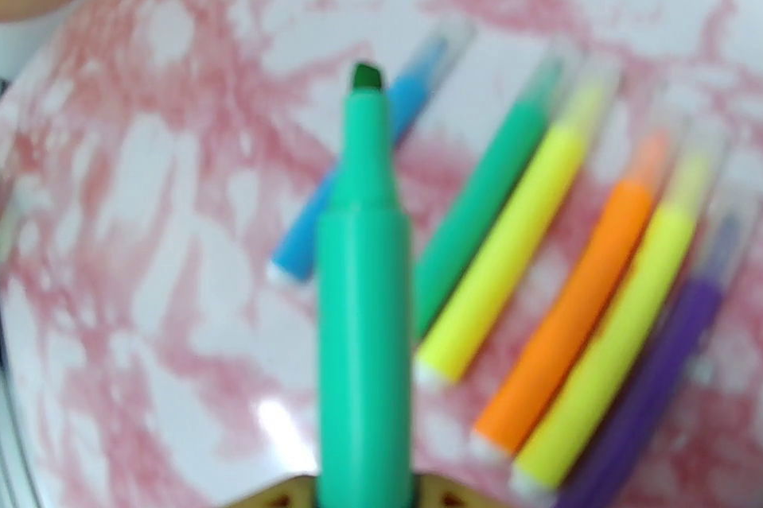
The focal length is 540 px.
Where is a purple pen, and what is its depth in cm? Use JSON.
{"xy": [595, 482], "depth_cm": 12.7}
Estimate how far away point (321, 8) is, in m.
0.266
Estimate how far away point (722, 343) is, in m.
0.136
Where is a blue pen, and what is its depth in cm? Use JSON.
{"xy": [439, 52], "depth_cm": 21.5}
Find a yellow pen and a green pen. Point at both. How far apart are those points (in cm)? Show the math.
Yellow pen: pixel (542, 465), depth ≈ 13.4 cm
Green pen: pixel (365, 323), depth ≈ 7.4 cm
Offset in the image plane ≈ 7.1 cm
Depth offset = 13.4 - 7.4 = 6.0 cm
Distance = √(offset in the image plane² + depth offset²) = √(7.1² + 6.0²) = 9.3 cm
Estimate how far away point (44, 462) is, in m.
0.234
